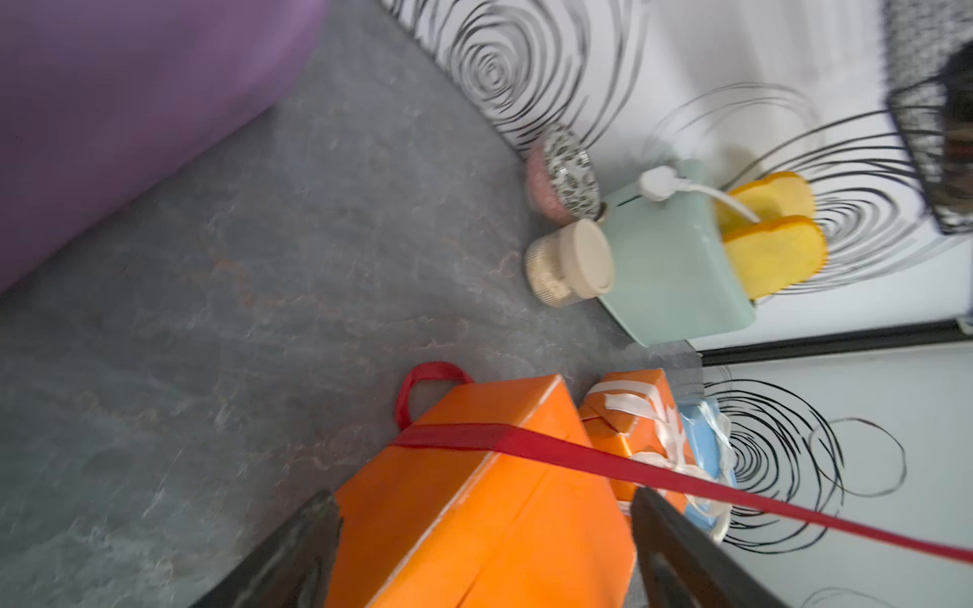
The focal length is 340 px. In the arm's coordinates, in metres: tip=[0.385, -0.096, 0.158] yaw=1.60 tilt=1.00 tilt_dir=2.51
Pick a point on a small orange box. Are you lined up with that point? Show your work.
Small orange box: pixel (468, 528)
Spot straight below the gripper: (301, 446)
Error right in the picture ≈ 0.039 m
Error up in the picture ≈ -0.026 m
Picture right, in the arm's axes = (cos(yaw), sin(yaw)) = (cos(1.60), sin(1.60)) = (-0.029, 1.000)
Picture up, in the arm's axes = (-sin(yaw), cos(yaw)) = (-1.000, -0.029)
Move = error right * picture right + error up * picture up = 0.039 * (-0.029, 1.000) + (-0.026) * (-1.000, -0.029) = (0.025, 0.040) m
New position = tip + move = (0.385, -0.096) + (0.025, 0.040) = (0.410, -0.056) m
Length of the move = sqrt(0.025^2 + 0.040^2) = 0.047 m
Lined up (within 0.02 m)? 0.047 >= 0.02, so no
